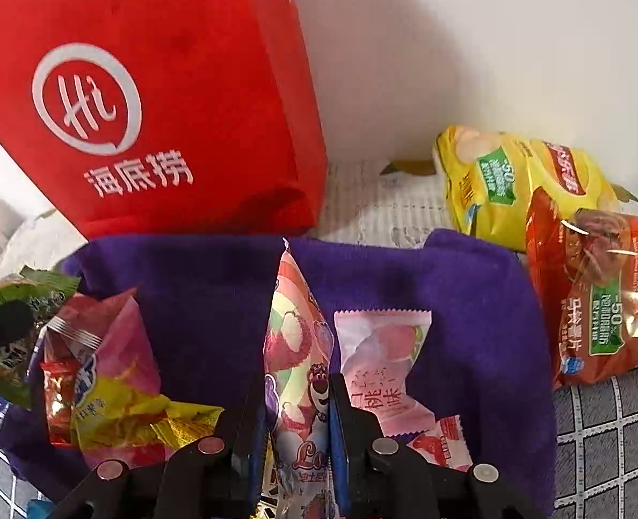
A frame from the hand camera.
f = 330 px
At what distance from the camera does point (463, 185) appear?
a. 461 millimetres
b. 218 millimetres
b
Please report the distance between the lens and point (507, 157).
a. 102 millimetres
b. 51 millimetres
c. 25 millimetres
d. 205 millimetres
d
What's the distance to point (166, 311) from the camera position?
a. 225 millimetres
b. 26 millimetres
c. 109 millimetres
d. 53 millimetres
a
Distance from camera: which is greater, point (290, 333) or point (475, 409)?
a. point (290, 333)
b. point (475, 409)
b
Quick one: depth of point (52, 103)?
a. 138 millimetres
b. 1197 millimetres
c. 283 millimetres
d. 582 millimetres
a
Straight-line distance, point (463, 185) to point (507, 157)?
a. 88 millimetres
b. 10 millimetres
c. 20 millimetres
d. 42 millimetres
d
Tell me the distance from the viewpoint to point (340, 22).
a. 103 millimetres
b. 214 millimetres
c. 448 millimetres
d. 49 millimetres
b
